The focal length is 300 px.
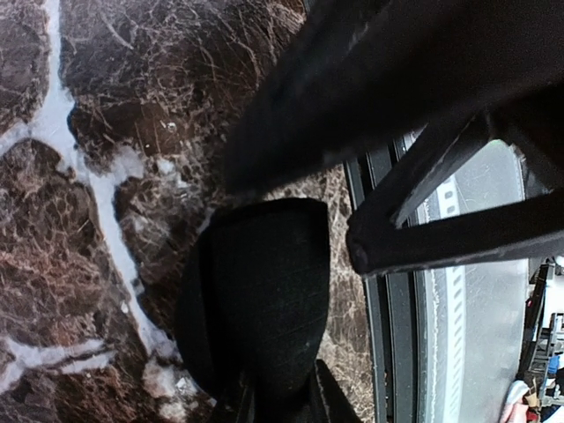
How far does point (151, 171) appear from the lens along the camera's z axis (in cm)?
8.5

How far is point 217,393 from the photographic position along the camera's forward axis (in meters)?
0.08

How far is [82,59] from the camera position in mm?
72

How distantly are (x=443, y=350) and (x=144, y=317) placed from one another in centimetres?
20.4

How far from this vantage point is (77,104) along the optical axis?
2.83 inches

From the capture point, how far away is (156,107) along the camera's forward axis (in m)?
0.09

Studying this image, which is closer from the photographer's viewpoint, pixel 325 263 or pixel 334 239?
pixel 325 263

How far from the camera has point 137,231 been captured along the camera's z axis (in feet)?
0.27

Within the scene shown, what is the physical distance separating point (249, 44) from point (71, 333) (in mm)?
119

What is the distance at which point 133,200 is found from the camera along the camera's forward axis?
81 mm

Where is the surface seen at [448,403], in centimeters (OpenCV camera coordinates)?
(15.0, 16.4, 19.5)

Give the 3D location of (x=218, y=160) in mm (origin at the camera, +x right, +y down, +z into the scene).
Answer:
(-18, -17, 98)

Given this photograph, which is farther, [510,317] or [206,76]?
[510,317]

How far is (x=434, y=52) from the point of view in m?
0.03

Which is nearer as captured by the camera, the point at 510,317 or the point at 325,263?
the point at 325,263

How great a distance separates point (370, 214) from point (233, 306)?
4.4 centimetres

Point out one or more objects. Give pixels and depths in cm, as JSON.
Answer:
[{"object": "black sock", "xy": [260, 304], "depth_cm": 7.6}]

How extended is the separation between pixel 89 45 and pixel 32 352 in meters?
0.09
